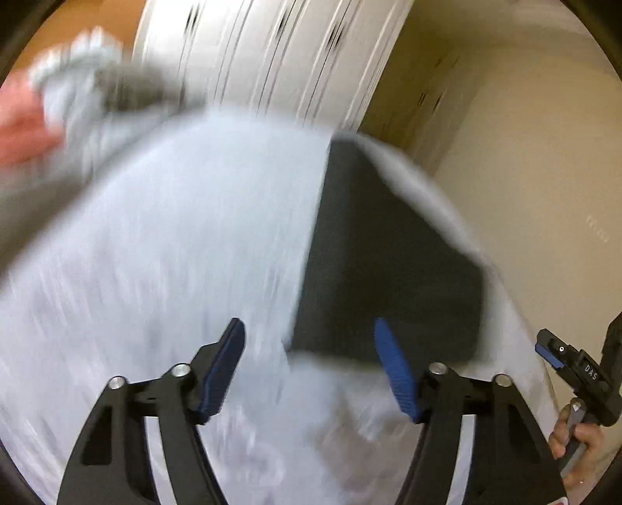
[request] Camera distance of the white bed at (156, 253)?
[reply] 14.0 inches from the camera.
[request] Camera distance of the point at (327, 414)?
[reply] 9.7 inches from the camera.
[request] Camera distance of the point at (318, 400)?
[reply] 10.2 inches from the camera.
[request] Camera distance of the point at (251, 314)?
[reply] 13.1 inches from the camera.
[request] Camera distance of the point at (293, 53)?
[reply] 55.3 inches from the camera.
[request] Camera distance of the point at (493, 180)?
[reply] 62.3 inches from the camera.
